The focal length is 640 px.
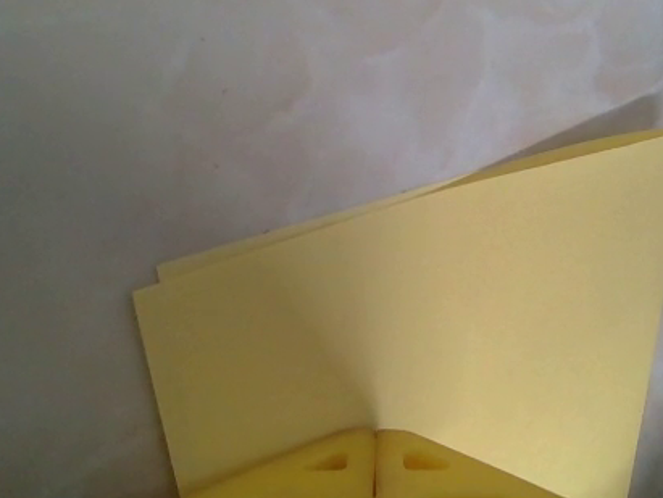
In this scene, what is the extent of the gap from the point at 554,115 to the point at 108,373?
0.242 ft

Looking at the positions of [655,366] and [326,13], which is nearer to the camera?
[326,13]

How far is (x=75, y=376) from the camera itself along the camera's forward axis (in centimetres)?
6.6

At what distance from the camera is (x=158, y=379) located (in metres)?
0.071

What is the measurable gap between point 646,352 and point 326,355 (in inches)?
3.39

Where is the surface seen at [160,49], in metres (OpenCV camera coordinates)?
(-0.016, -0.019, 0.062)

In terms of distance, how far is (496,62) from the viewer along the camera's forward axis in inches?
3.44

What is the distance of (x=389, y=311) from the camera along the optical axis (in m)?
0.088

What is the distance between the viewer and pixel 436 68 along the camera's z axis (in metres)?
0.082

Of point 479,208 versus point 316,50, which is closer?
point 316,50

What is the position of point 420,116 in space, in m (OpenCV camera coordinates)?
(0.012, -0.017, 0.082)

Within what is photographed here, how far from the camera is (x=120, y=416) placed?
0.070 metres

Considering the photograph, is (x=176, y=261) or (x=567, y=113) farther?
(x=567, y=113)

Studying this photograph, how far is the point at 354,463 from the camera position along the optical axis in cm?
8.0

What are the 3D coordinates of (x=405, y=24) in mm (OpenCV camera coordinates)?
(9, -28, 77)

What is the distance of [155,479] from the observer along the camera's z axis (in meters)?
0.075

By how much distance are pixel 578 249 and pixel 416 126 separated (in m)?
0.044

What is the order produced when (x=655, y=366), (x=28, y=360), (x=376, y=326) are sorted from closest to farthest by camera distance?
(x=28, y=360), (x=376, y=326), (x=655, y=366)

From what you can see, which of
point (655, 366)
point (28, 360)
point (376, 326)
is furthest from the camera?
point (655, 366)

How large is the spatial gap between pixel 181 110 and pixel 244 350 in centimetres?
2.9

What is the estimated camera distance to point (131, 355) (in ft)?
0.226

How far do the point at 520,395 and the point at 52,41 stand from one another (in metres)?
0.091
